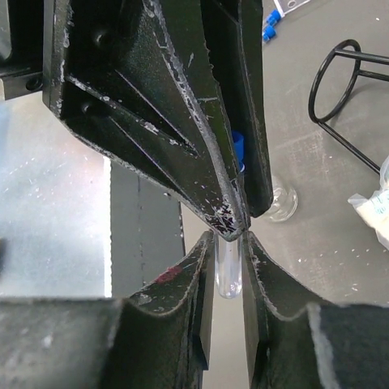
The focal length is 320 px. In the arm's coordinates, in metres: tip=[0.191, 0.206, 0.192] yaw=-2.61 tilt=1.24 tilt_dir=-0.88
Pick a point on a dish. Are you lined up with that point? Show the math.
Dish: pixel (282, 203)
Going straight down, the gripper lands at: (312, 274)
Gap right in the image ≈ -0.024 m
Gap up in the image ≈ 0.073 m
Image right, in the arm's axes = (cos(yaw), sin(yaw)) = (cos(-2.61), sin(-2.61)) = (-0.862, -0.507)
Image up, in the arm's axes = (-sin(yaw), cos(yaw)) = (0.507, -0.862)
Move = gap right · image right + gap up · image up = -0.024 · (-0.862, -0.507) + 0.073 · (0.507, -0.862) = (0.058, -0.051) m
Goal = tip + move = (0.191, 0.206) + (0.058, -0.051) = (0.249, 0.155) m
Distance to move = √(0.058² + (-0.051)²) = 0.077 m
Lined up (within 0.02 m)? 0.077 ≥ 0.02, so no
